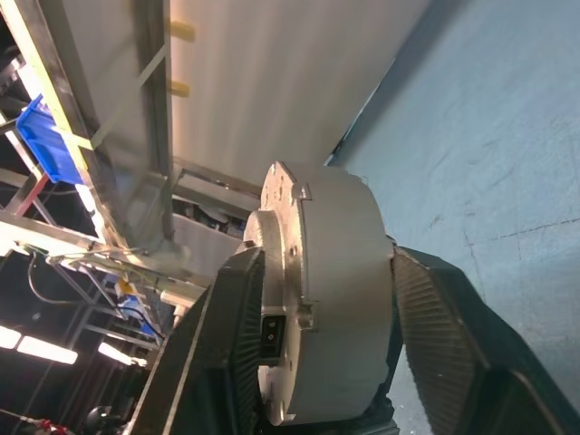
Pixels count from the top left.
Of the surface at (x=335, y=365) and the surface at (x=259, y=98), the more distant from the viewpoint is the surface at (x=259, y=98).
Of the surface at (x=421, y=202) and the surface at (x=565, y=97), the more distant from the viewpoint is the surface at (x=421, y=202).
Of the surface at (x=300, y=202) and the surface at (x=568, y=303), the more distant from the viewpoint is the surface at (x=568, y=303).
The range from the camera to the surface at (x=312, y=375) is 92 mm.
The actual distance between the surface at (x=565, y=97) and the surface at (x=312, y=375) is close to 231 mm.
